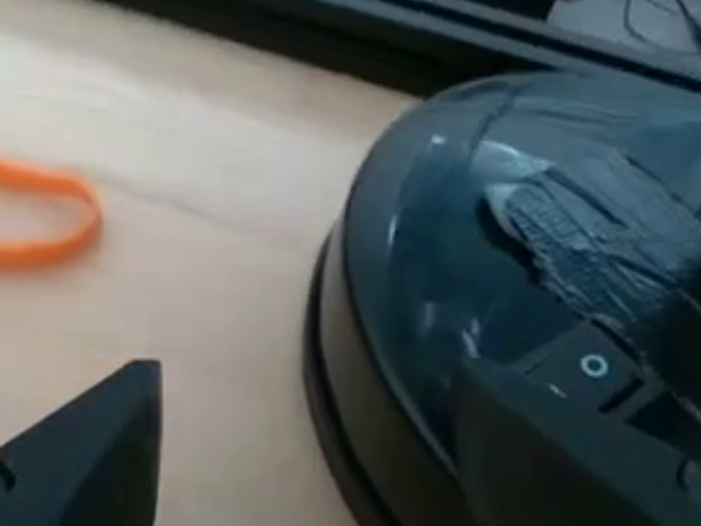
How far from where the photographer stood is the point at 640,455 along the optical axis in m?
0.08

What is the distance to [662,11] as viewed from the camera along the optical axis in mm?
1902

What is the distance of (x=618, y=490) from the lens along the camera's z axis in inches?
2.88

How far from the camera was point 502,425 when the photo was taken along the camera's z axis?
9.4cm

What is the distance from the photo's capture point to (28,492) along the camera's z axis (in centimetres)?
6.5

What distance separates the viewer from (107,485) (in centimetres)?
7.5

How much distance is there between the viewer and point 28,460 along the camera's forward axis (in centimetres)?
7.1

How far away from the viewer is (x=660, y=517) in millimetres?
69
